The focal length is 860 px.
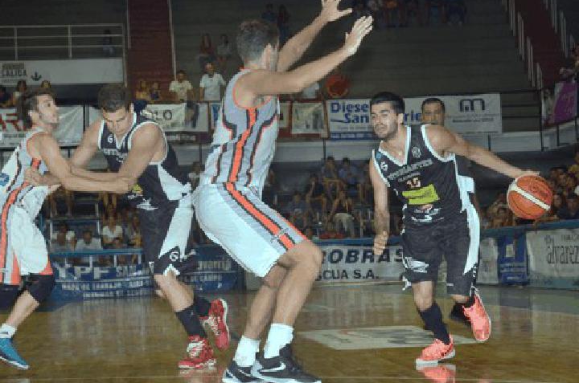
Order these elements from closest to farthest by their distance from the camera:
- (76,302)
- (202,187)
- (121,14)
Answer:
(202,187) < (76,302) < (121,14)

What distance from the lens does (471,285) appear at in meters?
6.67

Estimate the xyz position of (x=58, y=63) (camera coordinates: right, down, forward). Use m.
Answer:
(-5.92, -3.30, 21.95)

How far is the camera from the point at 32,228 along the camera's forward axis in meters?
6.76

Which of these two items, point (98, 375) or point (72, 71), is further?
point (72, 71)

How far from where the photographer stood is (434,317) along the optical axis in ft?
20.9

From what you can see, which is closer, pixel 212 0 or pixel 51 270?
pixel 51 270

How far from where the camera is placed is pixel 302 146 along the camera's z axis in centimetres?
2039

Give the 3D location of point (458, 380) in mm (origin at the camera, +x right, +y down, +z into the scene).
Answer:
(1027, 1147, 5232)

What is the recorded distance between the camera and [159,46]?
2460cm

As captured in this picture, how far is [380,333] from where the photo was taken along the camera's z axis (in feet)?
25.9

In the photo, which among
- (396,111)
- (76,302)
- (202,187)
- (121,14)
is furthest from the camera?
(121,14)

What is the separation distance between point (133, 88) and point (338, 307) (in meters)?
12.9

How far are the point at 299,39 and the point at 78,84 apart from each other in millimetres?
17005

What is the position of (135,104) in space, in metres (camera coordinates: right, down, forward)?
(-1.15, -0.65, 6.42)

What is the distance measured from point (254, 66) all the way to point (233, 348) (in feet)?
10.1

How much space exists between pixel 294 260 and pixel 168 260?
166cm

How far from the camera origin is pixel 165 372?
19.6ft

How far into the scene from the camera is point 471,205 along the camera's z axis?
22.6ft

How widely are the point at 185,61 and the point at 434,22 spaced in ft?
23.6

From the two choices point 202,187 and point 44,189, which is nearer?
point 202,187

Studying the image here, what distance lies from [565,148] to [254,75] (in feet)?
51.7

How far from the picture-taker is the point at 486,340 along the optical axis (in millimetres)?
7104
